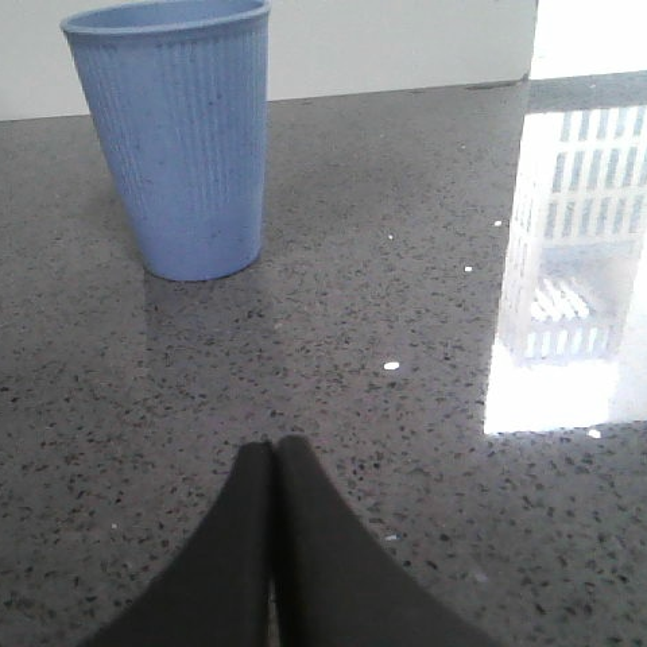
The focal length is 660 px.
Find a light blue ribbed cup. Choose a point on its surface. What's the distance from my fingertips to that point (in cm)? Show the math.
Where the fingertips would meet: pixel (281, 488), depth ≈ 11.7 cm
Light blue ribbed cup: pixel (171, 70), depth ≈ 24.0 cm
Ahead = object depth - fingertip depth = 24.0 - 11.7 = 12.3 cm
Right of the fingertips ≈ -3.9 cm
Down from the fingertips ≈ -11.8 cm
Distance = √(ahead² + right² + down²) = √(12.3² + (-3.9)² + (-11.8)²) = 17.5 cm
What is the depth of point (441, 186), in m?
0.37
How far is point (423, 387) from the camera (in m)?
0.22
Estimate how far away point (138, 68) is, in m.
0.24
